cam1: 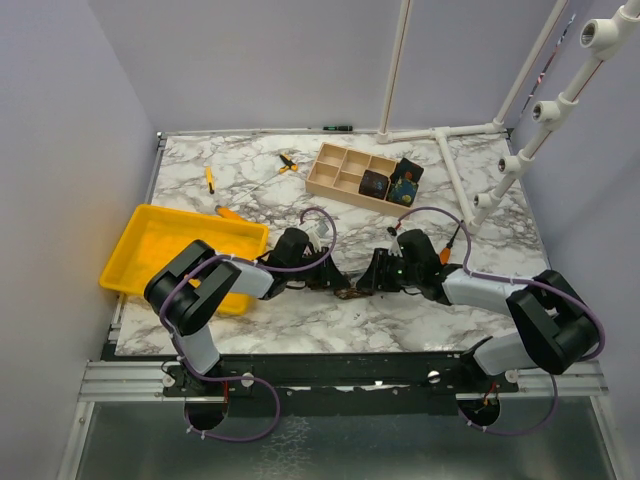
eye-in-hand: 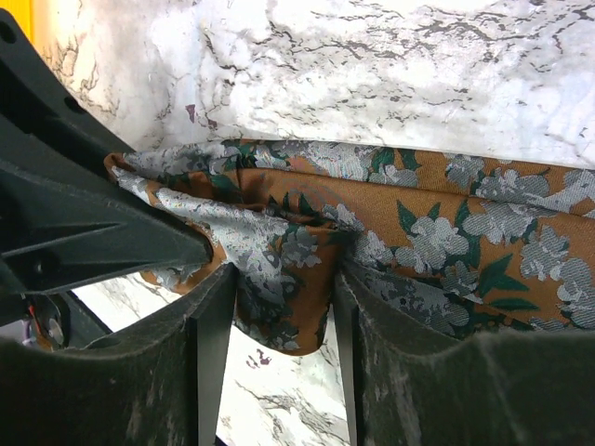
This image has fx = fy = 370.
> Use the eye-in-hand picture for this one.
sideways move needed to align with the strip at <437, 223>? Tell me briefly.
49 mm to the right, more or less.
